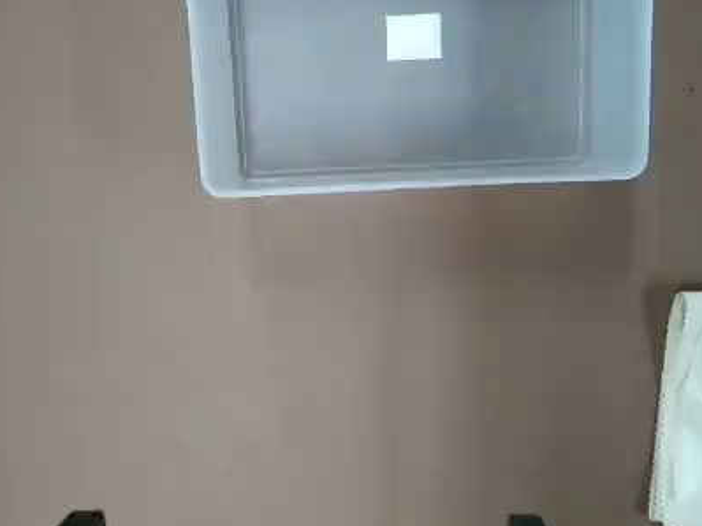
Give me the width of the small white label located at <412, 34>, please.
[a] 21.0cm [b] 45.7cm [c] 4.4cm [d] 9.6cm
[c]
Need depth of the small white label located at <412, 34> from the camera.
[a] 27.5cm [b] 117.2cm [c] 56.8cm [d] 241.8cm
[c]
